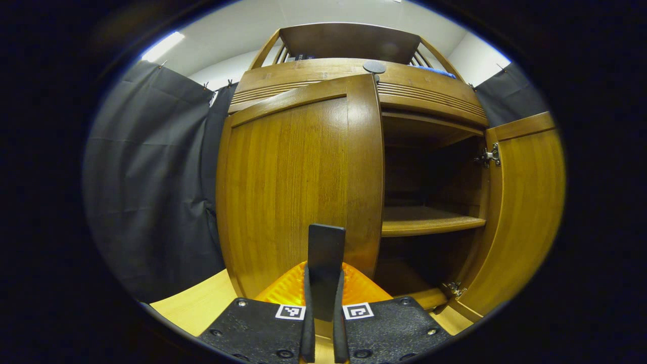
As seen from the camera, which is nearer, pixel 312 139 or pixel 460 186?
pixel 312 139

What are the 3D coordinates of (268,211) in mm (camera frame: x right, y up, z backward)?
(-73, -40, -204)

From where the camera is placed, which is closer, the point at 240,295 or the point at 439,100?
the point at 439,100

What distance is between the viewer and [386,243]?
595 millimetres

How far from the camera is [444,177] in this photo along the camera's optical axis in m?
0.411

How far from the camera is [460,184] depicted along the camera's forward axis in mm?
321

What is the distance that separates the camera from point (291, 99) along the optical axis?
7.36 inches

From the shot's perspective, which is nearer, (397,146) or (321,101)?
(321,101)

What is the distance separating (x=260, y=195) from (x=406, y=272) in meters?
0.616

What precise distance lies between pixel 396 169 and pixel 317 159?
19.37 inches

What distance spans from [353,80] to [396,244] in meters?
0.670

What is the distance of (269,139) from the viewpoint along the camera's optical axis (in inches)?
8.06

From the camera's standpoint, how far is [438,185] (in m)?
0.450

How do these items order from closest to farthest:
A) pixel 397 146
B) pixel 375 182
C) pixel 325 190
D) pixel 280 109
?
pixel 375 182 < pixel 325 190 < pixel 280 109 < pixel 397 146

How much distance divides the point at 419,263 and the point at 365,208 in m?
0.607

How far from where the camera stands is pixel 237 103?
26.1 centimetres

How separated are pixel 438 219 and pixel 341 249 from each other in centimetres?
31.0

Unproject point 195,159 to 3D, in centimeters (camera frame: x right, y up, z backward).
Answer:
(-85.5, 19.1, -83.0)

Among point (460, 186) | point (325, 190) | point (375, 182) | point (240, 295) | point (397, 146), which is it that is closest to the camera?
point (375, 182)

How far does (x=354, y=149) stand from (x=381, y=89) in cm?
18.7

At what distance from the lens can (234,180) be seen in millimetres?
237

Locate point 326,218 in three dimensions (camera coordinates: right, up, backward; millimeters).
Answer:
(3, -40, -168)

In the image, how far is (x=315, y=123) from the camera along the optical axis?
6.86 inches
